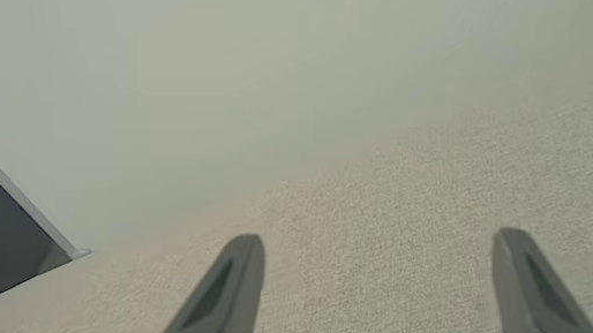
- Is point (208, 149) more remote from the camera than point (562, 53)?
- yep
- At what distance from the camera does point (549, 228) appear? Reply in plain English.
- Along the camera's viewing axis, point (549, 228) is 29.4 cm out.
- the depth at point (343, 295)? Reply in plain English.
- Point (343, 295) appears at a camera distance of 33.7 cm.
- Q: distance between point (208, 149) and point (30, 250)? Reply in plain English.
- Point (208, 149) and point (30, 250) sit about 135.0 cm from each other.
